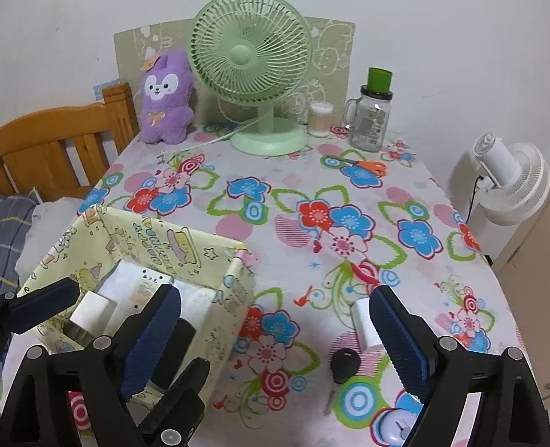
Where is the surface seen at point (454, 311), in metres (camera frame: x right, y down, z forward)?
(0.231, 0.115, 0.270)

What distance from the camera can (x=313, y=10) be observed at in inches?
17.72

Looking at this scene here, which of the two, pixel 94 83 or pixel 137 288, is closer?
pixel 137 288

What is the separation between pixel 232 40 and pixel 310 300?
0.39 meters

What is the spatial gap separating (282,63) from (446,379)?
1.419 feet

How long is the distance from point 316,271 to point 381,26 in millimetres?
585

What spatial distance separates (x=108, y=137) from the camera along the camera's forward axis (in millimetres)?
632

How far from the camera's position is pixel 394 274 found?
1.034 ft

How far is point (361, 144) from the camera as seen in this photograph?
1.777 feet

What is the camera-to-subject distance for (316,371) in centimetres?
23.0

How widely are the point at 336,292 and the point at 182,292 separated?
0.575 feet

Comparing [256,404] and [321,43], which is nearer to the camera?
[256,404]

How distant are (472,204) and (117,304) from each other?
879 millimetres

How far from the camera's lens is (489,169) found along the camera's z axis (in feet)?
1.83

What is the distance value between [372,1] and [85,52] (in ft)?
2.43

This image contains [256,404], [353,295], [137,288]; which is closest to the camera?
[256,404]

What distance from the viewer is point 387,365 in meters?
0.23

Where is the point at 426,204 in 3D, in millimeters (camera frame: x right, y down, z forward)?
(275, -32, 423)

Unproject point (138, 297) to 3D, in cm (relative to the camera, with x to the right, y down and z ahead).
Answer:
(-14.7, 8.0, 25.0)

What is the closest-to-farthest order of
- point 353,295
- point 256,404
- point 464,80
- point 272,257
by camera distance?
point 256,404, point 353,295, point 272,257, point 464,80

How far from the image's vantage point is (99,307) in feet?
0.76

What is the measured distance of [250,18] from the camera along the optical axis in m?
0.32

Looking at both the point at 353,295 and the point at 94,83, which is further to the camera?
the point at 94,83
